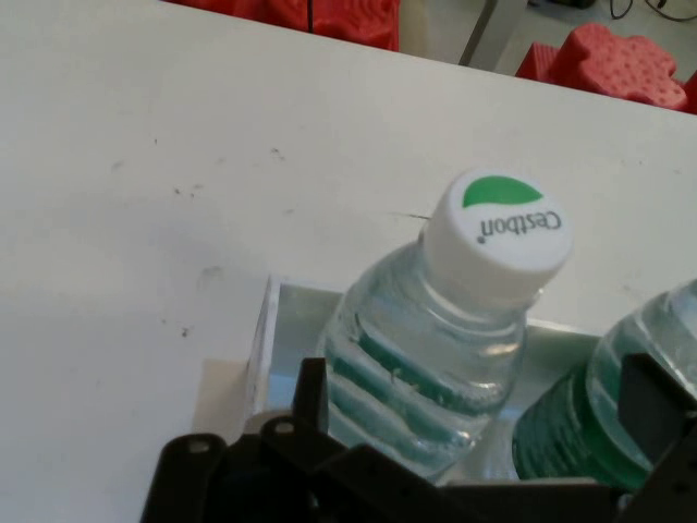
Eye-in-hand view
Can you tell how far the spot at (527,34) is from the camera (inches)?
Along the camera's viewing axis, the spot at (527,34) is 63.8in out.
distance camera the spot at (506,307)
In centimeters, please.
The spot at (506,307) has a depth from the camera of 16.0cm.
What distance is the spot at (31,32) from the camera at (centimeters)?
The distance from the camera to the spot at (31,32) is 43.0cm.
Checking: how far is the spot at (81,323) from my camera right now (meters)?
The z-distance from the camera to the spot at (81,323) is 0.318m.
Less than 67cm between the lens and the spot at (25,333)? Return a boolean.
True
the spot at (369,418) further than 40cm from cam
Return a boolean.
False
